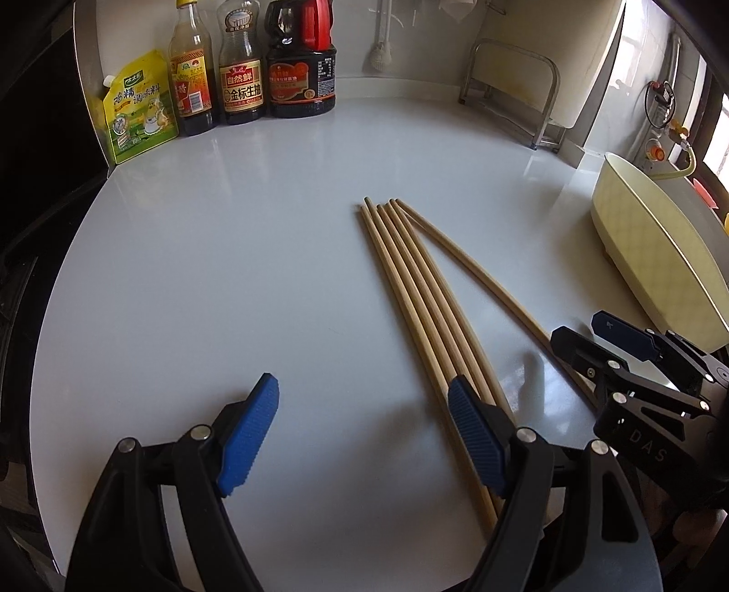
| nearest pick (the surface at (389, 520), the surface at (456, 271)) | The surface at (389, 520) |
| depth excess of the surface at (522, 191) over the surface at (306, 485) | 15cm |
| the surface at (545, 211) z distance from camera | 23cm |
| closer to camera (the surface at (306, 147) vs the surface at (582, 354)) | The surface at (582, 354) |
